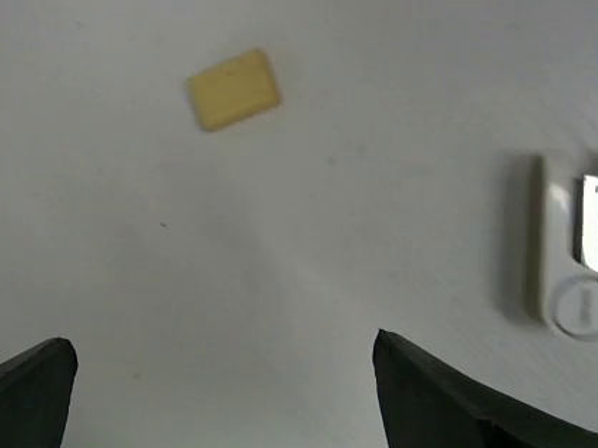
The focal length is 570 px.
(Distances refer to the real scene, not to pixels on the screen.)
what is distance between the spot at (382, 281) and the spot at (185, 395)
Use a full sentence.

The 3D distance between the spot at (382, 281) and the spot at (185, 395) comes to 10.0 centimeters.

what is distance between the spot at (489, 418) and the spot at (281, 62)
Use a full sentence.

The 3D distance between the spot at (489, 418) and the spot at (281, 62) comes to 17.9 centimeters.

what is distance between the spot at (522, 123) and the spot at (208, 248)
Use a full sentence.

The 3D distance between the spot at (522, 123) and the spot at (208, 248) comes to 13.1 centimeters.

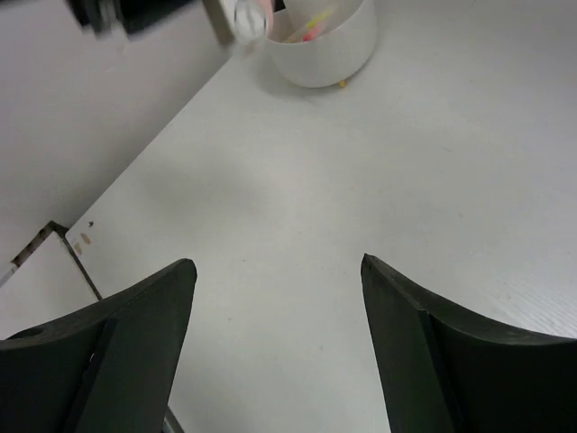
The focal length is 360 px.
what is distance between the spot at (554, 40) and the spot at (473, 252)
Use a full sentence.

The 3D distance between the spot at (554, 40) and the spot at (473, 252) comes to 27.8 centimeters.

what is distance between the spot at (37, 260) and the spot at (247, 144)
Use a full sentence.

The 3D distance between the spot at (37, 260) and the spot at (247, 144) comes to 39.1 centimeters.

what is distance between the spot at (335, 343) and the spot at (196, 192)
Use a full sentence.

The 3D distance between the spot at (335, 343) and the spot at (196, 192) comes to 28.5 centimeters.

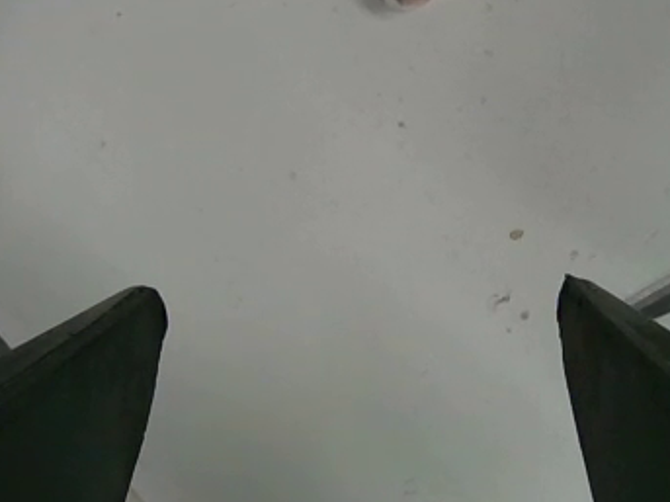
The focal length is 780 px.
what is distance between the spot at (2, 282) and the spot at (633, 377)
Use a full sentence.

The 3D distance between the spot at (2, 282) and the spot at (633, 377) comes to 38.8 centimeters.

what is distance between the spot at (217, 106) and the spot at (176, 69)
Use a full sentence.

The 3D distance between the spot at (217, 106) and the spot at (176, 69) comes to 3.3 centimeters.

what is distance between the spot at (163, 252) and the spot at (239, 501)
Use a full sentence.

The 3D distance between the spot at (163, 252) and the spot at (239, 501) comes to 12.1 centimeters.

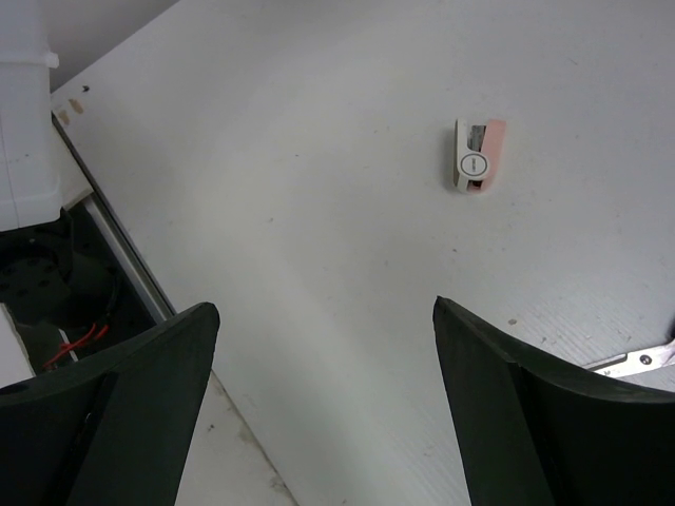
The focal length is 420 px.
what is distance between the spot at (210, 233) and the spot at (526, 415)
Use a full sentence.

The 3D distance between the spot at (210, 233) and the spot at (526, 415) comes to 35.1 centimeters.

what is distance between the spot at (627, 240) and the spot at (222, 327)
Use a full sentence.

The 3D distance between the spot at (627, 240) and the spot at (222, 327) comes to 33.1 centimeters.

what is distance between the spot at (22, 487) and the spot at (219, 372)
Use a full sentence.

The 3D distance between the spot at (22, 487) and the spot at (219, 372) comes to 28.9 centimeters.

